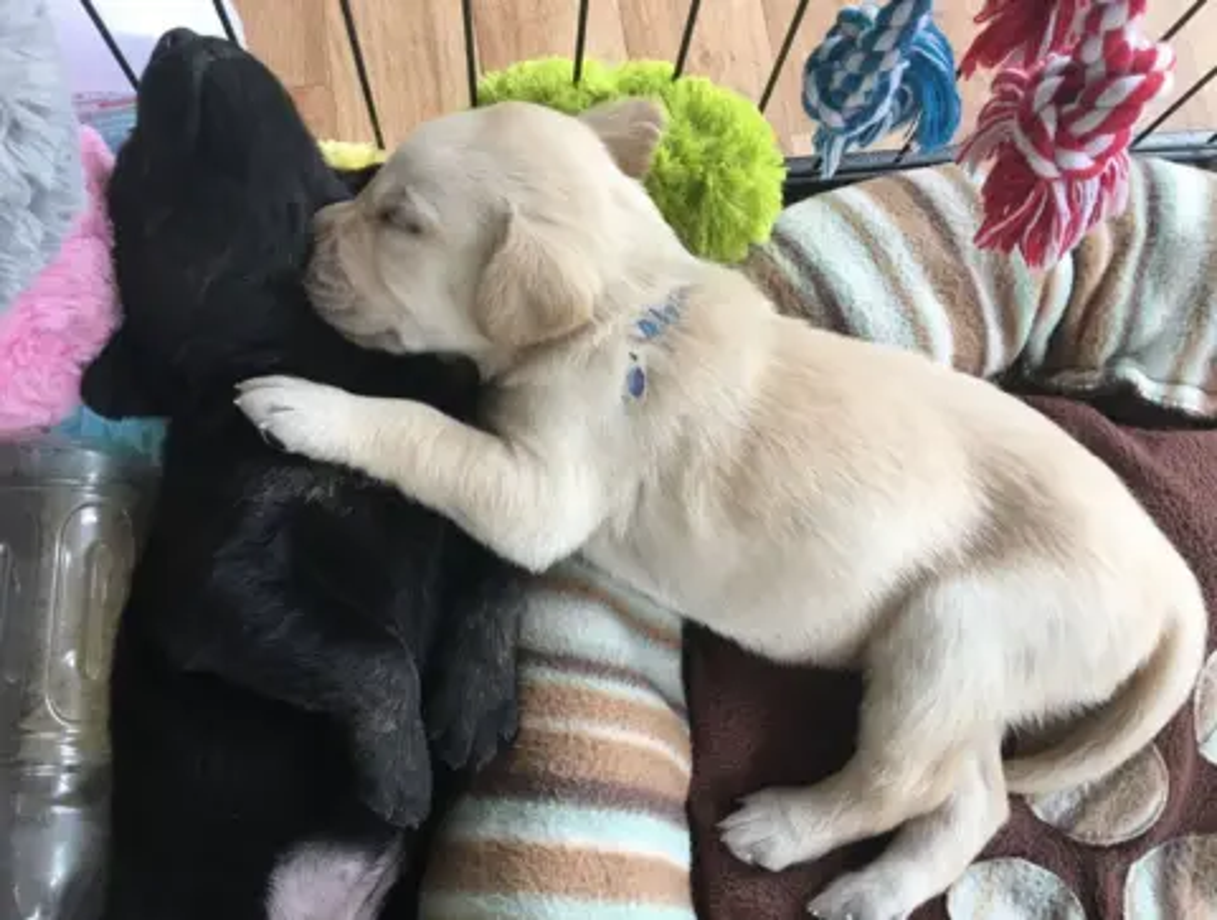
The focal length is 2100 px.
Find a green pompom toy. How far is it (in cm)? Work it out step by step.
Position in the image: (693, 148)
Opposite edges: (523, 62), (779, 211)
Apparent size = √((779 - 523)² + (211 - 62)²) = 296 px
Real size ≈ 10.0 cm
Depth = focal length × real size / apparent size = 2100 × 10.0 / 296 = 70.9 cm
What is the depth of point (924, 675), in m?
0.629
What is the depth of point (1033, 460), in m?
0.630
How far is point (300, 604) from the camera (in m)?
0.582
